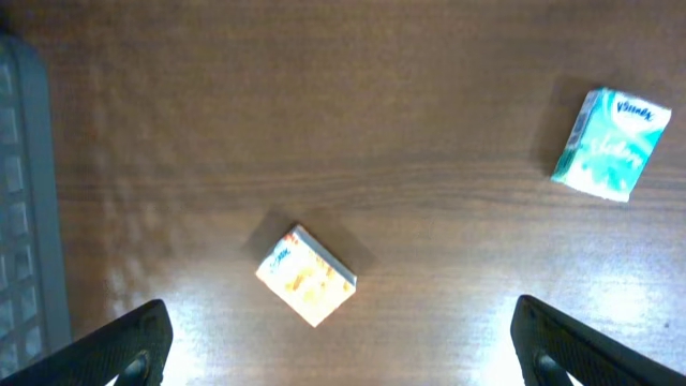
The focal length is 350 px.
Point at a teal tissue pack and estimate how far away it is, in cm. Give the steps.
Position in the image: (620, 123)
Edge pixels: (591, 193), (633, 95)
Apparent span = √((633 - 591)² + (193 - 95)²) = 107 px
Physical span ≈ 7.6 cm
Depth = focal length · physical span / apparent span = 350 · 7.6 / 107 = 24.9 cm
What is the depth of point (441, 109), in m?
0.290
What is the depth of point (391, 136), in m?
0.296
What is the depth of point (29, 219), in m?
0.283
